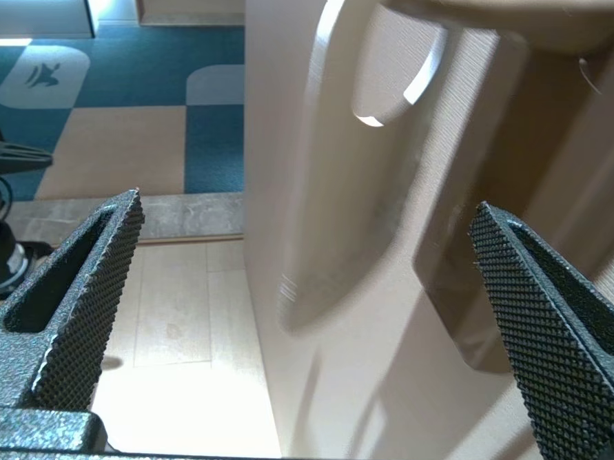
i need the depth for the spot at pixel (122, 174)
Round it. 164 centimetres.
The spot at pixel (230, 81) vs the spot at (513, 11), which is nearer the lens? The spot at (513, 11).
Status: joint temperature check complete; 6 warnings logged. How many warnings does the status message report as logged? The status message reports 6 warnings logged.
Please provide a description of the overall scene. A large, pale beige object with a curved cut-out opening fills much of the right side of the view, between two dark, textured gripper fingers. To the left, a light wooden floor leads to a grey strip and an area of teal and tan squares. Bright light falls on the wooden floor near the bottom of the photo.
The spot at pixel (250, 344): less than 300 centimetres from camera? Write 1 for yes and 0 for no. 1
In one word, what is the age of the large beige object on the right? Indeterminable
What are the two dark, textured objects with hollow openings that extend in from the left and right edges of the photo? They are the fingers of the gripper to which the camera is attached.
